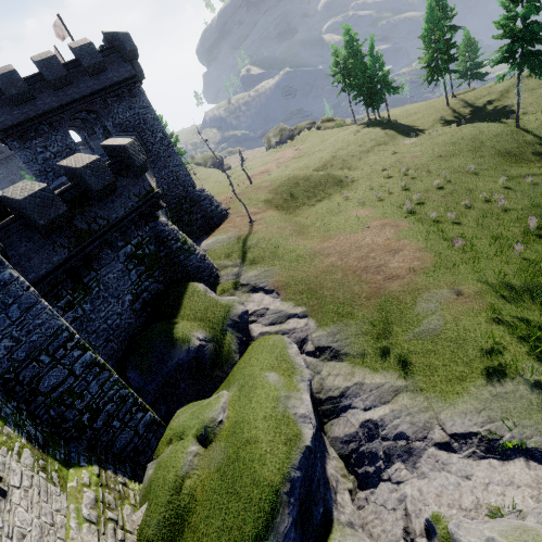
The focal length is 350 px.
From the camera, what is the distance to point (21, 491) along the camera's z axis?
8.54 m

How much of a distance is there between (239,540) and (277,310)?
11310 mm

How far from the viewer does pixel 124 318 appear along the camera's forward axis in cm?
1962

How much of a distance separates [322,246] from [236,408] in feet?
40.6

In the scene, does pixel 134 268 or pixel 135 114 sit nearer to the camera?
pixel 134 268

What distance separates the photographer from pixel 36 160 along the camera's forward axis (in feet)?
81.5

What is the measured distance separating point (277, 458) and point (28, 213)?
13752 millimetres

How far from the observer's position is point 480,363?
1176 centimetres

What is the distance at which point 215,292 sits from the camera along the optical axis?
2244 cm

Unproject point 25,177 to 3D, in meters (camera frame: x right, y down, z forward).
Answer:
(-55.96, -21.66, 82.33)

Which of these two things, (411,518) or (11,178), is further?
(11,178)

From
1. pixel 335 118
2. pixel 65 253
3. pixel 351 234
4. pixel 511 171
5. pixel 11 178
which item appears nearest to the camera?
pixel 65 253

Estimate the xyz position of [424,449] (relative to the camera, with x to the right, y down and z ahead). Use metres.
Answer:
(4.88, 5.61, 11.04)

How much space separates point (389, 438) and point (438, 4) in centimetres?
5304

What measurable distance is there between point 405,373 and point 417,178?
20.0 meters

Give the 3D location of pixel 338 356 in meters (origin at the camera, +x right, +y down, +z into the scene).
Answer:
(3.13, 3.89, 15.99)

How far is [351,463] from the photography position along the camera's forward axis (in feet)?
43.1

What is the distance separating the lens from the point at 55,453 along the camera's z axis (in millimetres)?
10893

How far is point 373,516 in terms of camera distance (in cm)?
1143

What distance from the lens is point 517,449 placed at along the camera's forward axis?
366 inches

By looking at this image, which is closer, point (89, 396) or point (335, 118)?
point (89, 396)

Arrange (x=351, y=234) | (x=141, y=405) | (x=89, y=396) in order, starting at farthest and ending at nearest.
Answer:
(x=351, y=234), (x=141, y=405), (x=89, y=396)

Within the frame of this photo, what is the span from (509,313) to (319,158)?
32006mm
